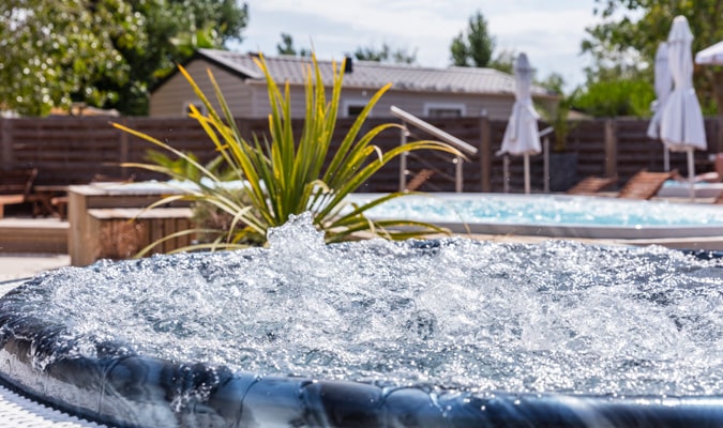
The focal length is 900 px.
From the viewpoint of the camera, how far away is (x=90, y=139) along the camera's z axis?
1612 centimetres

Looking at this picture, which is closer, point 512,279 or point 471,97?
point 512,279

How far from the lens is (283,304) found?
3229 mm

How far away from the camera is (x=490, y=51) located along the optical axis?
36219 mm

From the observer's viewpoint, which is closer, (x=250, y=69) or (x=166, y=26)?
(x=250, y=69)

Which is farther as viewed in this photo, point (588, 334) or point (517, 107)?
point (517, 107)

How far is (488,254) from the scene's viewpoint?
4.12 meters

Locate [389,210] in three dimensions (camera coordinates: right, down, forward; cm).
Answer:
(27, -4, 884)

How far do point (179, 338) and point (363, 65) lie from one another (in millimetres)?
19661

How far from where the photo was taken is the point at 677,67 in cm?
1029

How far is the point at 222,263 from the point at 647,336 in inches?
72.4

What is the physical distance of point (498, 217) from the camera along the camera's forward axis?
28.0 ft

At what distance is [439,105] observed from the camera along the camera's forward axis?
21188mm

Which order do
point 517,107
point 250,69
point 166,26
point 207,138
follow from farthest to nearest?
1. point 166,26
2. point 250,69
3. point 207,138
4. point 517,107

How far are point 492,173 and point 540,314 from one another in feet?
42.3

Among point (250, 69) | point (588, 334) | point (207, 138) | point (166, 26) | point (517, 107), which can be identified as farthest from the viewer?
point (166, 26)

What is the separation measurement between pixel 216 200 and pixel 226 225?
1024 millimetres

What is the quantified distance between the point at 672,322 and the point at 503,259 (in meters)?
1.11

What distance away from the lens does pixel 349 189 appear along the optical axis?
5.16 metres

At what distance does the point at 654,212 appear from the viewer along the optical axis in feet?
28.0

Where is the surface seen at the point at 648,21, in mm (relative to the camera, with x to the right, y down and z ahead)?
(7350, -4923, 23000)

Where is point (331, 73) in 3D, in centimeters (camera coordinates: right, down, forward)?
(-68, -319, 2036)

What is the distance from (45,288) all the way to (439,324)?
1.39 meters
